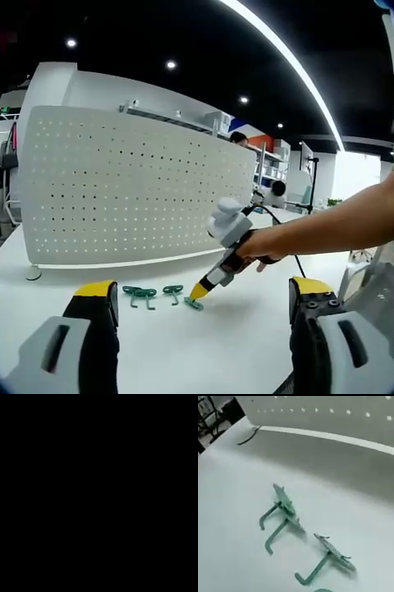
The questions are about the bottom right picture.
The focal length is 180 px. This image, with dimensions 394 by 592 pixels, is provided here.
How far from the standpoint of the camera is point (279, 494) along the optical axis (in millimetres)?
189

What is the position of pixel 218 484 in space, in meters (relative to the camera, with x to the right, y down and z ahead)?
(-0.140, -0.020, 0.309)

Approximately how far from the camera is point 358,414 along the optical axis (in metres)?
0.191

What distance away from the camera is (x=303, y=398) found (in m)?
0.231

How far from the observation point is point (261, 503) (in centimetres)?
22.5

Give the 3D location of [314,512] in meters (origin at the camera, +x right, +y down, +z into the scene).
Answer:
(0.018, 0.018, 0.184)

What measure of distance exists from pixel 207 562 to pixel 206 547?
0.076 feet

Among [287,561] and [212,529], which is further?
[212,529]

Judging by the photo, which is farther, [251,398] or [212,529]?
[251,398]

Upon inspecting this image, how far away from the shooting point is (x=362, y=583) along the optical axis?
0.121 metres

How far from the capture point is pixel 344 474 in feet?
0.658

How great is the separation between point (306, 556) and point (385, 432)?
15.8 centimetres

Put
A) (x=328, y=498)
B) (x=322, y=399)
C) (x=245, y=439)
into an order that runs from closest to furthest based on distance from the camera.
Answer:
(x=328, y=498), (x=322, y=399), (x=245, y=439)

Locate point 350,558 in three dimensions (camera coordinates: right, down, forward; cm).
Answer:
(4.4, 5.3, 13.8)

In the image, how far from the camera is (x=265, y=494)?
23.3cm

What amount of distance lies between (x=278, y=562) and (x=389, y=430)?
180 millimetres

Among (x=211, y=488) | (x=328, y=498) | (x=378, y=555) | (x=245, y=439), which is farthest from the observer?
(x=245, y=439)

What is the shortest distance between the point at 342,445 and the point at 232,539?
0.610ft

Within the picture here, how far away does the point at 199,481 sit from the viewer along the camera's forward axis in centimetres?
35.9

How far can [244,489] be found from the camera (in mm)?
261

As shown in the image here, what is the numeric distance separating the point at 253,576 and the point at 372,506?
135 millimetres

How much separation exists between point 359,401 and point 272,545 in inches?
7.05

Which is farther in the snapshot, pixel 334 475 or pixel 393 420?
pixel 334 475
